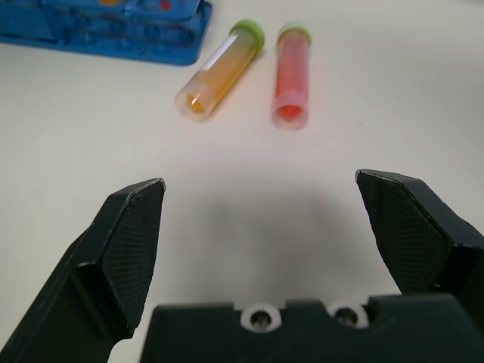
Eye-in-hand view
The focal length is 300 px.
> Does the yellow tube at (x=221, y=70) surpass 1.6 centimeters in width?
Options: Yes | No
Yes
